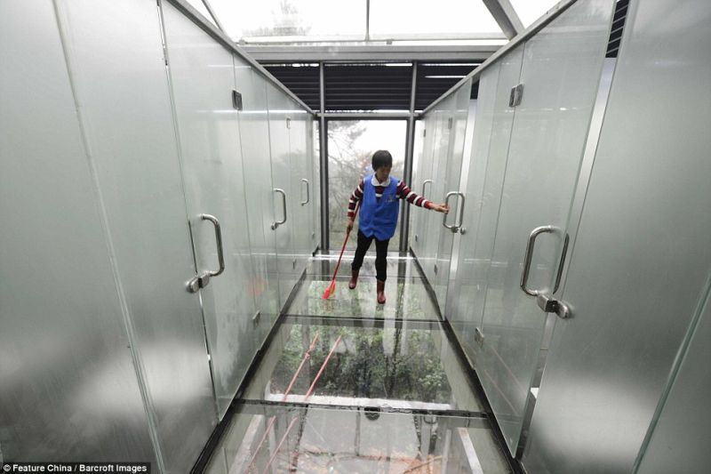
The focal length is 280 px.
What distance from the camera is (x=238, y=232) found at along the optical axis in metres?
1.68

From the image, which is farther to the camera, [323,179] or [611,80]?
[323,179]

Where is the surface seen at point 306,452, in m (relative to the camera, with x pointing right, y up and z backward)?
(-0.25, -1.10, -1.44)

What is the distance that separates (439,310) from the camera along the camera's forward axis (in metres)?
2.75

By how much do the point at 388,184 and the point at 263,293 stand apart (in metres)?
1.44

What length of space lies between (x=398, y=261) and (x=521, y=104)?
9.33 ft

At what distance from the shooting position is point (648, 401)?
2.47ft

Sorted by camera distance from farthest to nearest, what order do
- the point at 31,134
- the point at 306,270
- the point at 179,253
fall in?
the point at 306,270, the point at 179,253, the point at 31,134

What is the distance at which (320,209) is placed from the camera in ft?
14.4

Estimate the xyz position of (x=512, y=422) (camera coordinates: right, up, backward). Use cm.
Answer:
(78, -93, -141)

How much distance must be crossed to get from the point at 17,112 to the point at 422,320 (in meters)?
2.63

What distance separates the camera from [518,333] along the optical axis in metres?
1.40

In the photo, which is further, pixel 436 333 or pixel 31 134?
pixel 436 333

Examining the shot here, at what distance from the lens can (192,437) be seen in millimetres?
1287

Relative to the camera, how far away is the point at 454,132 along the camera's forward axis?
7.93 ft

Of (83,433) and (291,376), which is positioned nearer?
(83,433)

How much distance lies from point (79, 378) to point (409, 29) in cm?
407

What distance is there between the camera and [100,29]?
0.79m

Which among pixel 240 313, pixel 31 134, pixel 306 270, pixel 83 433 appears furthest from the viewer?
pixel 306 270

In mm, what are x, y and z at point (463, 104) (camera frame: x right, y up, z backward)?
(846, 1037, -2213)

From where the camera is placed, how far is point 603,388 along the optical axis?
90 cm

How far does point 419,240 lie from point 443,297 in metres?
1.35

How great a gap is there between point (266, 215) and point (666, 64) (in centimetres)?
207
